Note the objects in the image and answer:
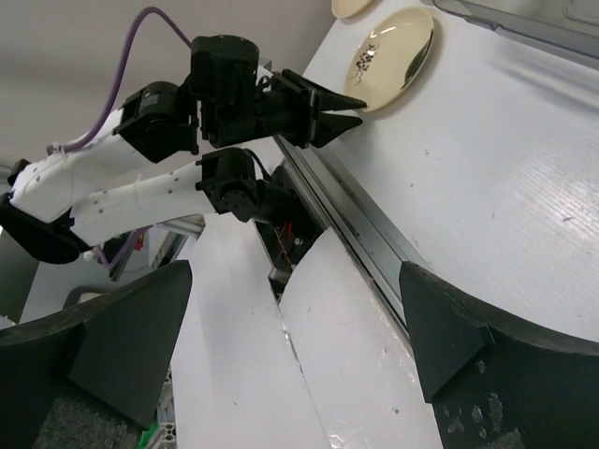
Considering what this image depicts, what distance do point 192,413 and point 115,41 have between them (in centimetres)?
66.8

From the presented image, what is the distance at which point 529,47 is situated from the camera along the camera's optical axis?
13.67 inches

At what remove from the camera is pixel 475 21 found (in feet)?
0.930

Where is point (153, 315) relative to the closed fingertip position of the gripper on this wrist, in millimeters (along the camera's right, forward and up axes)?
(-42, -35, -10)

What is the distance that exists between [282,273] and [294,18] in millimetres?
491

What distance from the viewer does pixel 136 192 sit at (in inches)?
19.23

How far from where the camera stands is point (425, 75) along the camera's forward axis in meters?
0.447

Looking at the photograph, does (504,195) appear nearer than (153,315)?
No

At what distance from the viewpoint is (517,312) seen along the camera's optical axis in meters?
0.289

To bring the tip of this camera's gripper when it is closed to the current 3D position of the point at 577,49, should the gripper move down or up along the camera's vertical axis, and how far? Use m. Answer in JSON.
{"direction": "up", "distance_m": 0.129}

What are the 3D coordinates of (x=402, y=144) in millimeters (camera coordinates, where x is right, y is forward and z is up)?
(115, 443, 94)

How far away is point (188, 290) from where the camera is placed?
0.149 meters

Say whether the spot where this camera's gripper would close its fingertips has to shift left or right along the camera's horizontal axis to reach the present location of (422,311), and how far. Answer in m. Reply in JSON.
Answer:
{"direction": "right", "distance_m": 0.043}

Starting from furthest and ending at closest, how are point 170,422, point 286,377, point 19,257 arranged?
point 19,257, point 170,422, point 286,377

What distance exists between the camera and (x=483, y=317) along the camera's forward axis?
0.087 metres

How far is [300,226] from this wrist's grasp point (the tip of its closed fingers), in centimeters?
39.8

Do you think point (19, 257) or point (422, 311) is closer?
point (422, 311)

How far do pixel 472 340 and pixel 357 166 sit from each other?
43.0 cm

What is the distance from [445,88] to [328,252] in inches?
9.44

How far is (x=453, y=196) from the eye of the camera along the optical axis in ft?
1.201

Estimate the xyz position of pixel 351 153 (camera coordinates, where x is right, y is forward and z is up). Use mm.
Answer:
(61, 518, 96)

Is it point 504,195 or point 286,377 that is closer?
point 504,195

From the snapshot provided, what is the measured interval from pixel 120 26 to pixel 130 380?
687 millimetres

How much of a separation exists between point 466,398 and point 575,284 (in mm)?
236

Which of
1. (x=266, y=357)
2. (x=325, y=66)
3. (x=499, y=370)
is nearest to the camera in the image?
(x=499, y=370)

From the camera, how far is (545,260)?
28.4cm

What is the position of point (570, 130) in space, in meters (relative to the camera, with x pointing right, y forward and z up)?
(0.214, 0.296, 0.075)
